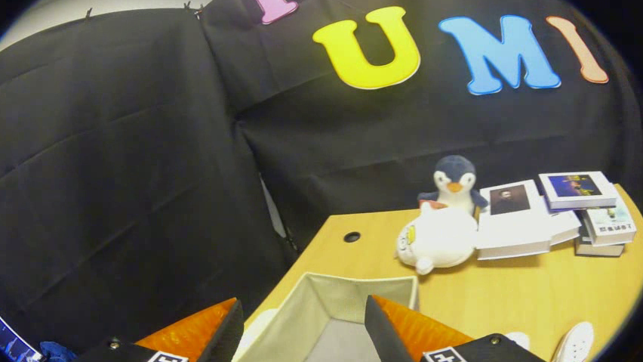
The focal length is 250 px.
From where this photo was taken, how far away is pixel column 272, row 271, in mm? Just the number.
1050

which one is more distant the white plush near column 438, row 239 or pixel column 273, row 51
pixel column 273, row 51

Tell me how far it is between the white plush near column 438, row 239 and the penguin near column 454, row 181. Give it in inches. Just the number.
6.5

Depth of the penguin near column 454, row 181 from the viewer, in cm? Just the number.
51.2

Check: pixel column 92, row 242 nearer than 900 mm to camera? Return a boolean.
true

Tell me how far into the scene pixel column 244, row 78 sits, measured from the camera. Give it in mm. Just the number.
900

